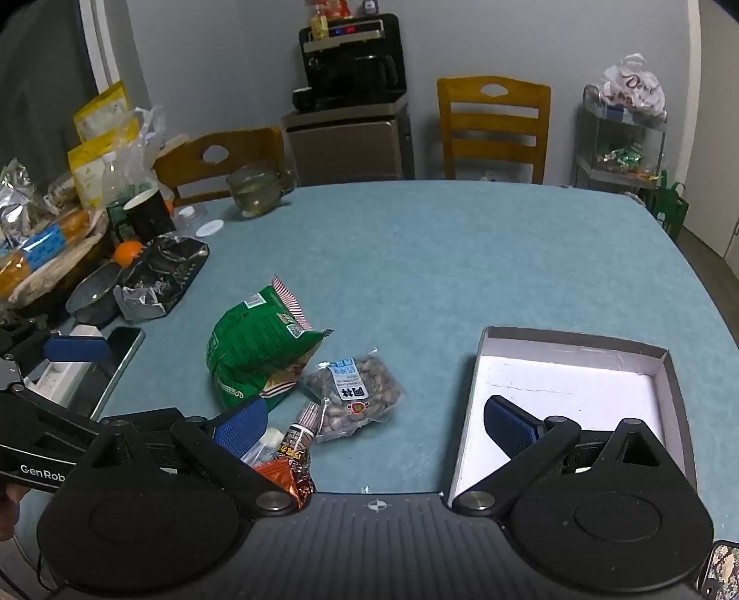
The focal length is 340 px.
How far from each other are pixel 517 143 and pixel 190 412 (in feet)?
4.653

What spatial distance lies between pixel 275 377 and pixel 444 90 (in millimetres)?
1217

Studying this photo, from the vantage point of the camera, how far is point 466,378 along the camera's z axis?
298 millimetres

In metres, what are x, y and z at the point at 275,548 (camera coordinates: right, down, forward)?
(-0.016, 0.037, 0.041)

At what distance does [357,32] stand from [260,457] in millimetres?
1402

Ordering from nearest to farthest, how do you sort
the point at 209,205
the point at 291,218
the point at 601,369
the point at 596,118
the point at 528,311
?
the point at 601,369
the point at 528,311
the point at 291,218
the point at 209,205
the point at 596,118

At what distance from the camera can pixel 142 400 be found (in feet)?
1.039

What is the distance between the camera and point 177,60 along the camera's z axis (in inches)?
43.65

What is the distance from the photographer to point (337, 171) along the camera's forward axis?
1147 millimetres

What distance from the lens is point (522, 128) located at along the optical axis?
42.00 inches

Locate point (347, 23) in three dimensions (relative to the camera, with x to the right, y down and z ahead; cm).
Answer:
(-13.1, -112.7, 96.4)

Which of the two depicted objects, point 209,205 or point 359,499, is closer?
point 359,499

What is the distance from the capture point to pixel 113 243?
0.518 m

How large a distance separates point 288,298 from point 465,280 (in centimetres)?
20.7

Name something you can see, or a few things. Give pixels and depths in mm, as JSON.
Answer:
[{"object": "desk", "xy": [461, 258], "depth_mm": 428}]

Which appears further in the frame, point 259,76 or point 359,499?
point 259,76

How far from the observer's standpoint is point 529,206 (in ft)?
1.693

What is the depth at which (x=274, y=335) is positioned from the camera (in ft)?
0.848
